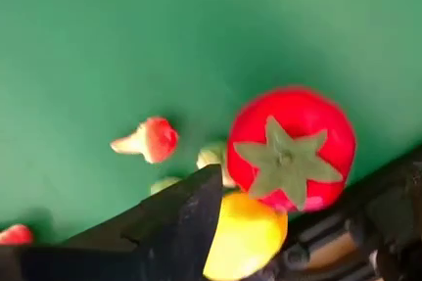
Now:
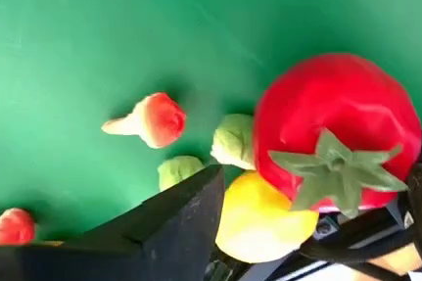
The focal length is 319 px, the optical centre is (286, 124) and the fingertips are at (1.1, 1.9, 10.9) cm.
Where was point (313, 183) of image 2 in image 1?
[267, 173]
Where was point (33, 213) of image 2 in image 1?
[34, 232]
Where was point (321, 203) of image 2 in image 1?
[275, 194]
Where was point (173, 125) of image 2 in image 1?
[168, 143]
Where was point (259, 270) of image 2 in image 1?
out of view
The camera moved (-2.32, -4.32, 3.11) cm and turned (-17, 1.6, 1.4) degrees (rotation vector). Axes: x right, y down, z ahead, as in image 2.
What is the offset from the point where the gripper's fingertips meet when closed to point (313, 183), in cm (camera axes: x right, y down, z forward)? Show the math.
Same point in image 1: (267, 173)
Lens distortion: small
Corrected for the turn = (267, 173) rotated by (17, -1.6, -1.4) degrees = (258, 78)
Disparity in y = 78 - 183 = -105 px
Pixels from centre = 78 - 124 = -46 px
Depth = (focal length × move down - pixels from centre × move ahead) / disparity = (319 × (-4.32) - (-46) × 3.11) / (-105) = (-1378.08 - (-143.06)) / (-105) = -1235.02 / (-105) = 11.8 cm
Right of the camera = (x - centre x) × depth / focal length = (313 - 286) × 11.8 / 319 = 1.0 cm
Down from the camera = (y - centre y) × depth / focal length = (183 - 124) × 11.8 / 319 = 2.2 cm
Offset = (right, down, depth) - fingertips = (1.0, 2.2, 11.8) - (1.1, 1.9, 10.9) = (-0.1, 0.3, 0.9) cm
If I closed now, would that point be between the fingertips? maybe
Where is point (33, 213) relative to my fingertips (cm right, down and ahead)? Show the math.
Same point in image 1: (34, 232)
Lens distortion: small
Corrected for the turn = (34, 232) rotated by (17, -1.6, -1.4) degrees = (35, 141)
Disparity in y = 141 - 213 = -72 px
Pixels from centre = 141 - 124 = 17 px
Depth = (focal length × move down - pixels from centre × move ahead) / disparity = (319 × (-4.32) - 17 × 3.11) / (-72) = (-1378.08 - 52.87) / (-72) = -1430.95 / (-72) = 19.9 cm
Right of the camera ≈ -16.0 cm
Down from the camera ≈ 5.7 cm
Offset = (right, down, depth) - fingertips = (-16.0, 5.7, 19.9) - (1.1, 1.9, 10.9) = (-17.1, 3.8, 9.0) cm
If I closed now, would that point be between the fingertips? no
